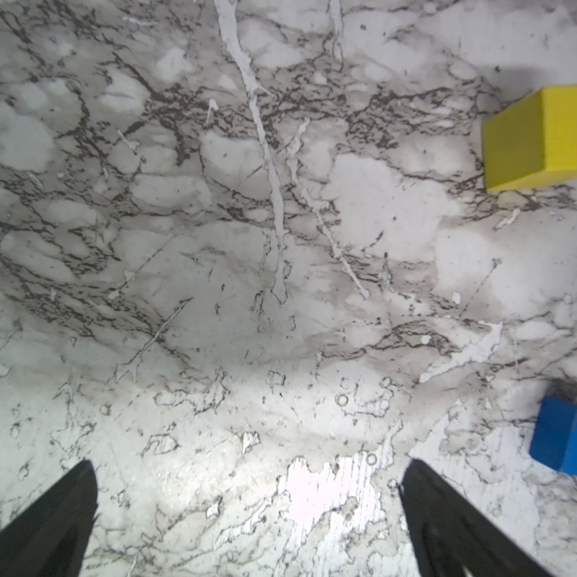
If the robot kept only the right half of the image, would the yellow cube at (549, 139) still be visible?
Options: no | yes
=> yes
Pulling the yellow cube at (549, 139) toward the side edge of the photo it's closest to: right or left?
Options: left | right
=> right
